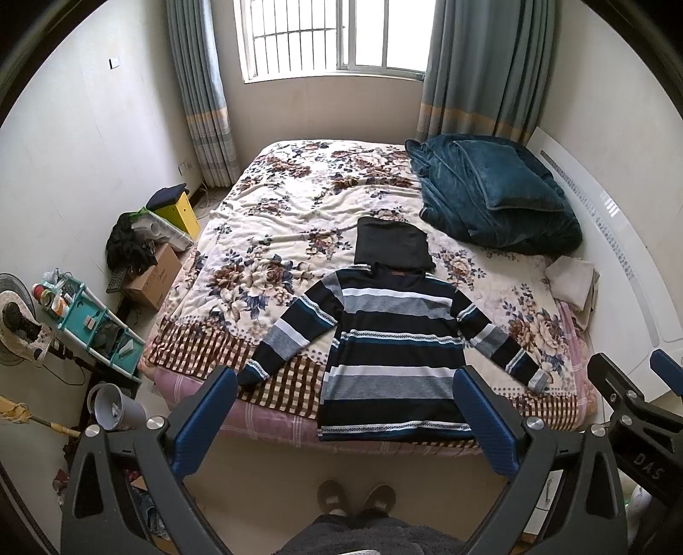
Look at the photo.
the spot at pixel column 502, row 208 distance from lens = 83.0 centimeters
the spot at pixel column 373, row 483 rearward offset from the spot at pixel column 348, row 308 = 27.6 centimeters
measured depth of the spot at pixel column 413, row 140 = 127.1 centimeters
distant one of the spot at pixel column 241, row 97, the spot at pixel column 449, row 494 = the spot at pixel column 241, row 97
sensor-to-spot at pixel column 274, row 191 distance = 117.2 centimeters
